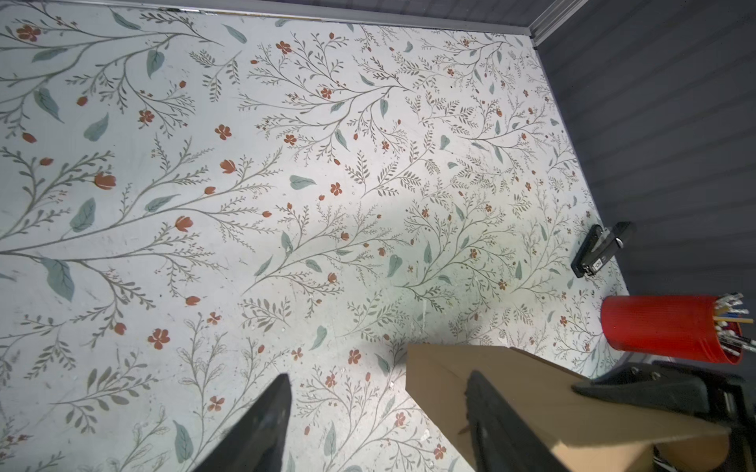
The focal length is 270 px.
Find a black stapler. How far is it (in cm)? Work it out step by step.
Position in the image: (594, 254)
Edges: (572, 270), (623, 221)
Apparent size = √((623 − 572)² + (270 − 221)²) = 71 px
True size ≈ 14.8 cm
Distance = focal length × true size / apparent size = 270 × 14.8 / 71 = 56.3 cm
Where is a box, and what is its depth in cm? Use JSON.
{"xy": [597, 435], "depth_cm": 14.7}
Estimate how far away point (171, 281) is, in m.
0.259
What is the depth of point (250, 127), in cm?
31.9
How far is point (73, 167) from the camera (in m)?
0.244
